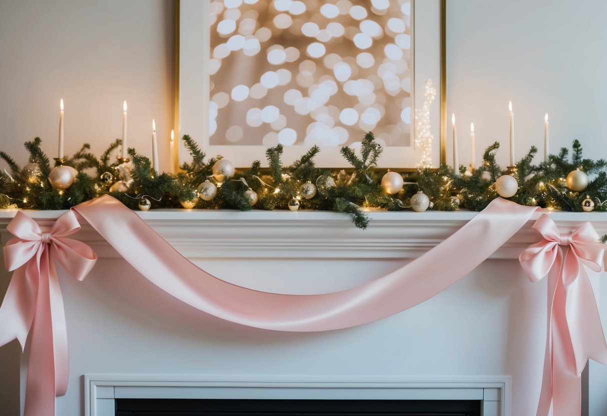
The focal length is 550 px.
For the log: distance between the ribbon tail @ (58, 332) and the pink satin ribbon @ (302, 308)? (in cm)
57.7 cm.
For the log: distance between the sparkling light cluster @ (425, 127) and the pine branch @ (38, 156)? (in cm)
103.4 cm.
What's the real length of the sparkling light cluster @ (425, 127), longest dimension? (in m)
0.256 m.
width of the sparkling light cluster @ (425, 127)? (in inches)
1.7 in.
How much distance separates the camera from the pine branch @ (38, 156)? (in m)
1.351 m.
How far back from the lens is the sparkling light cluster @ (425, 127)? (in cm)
158.6 cm.
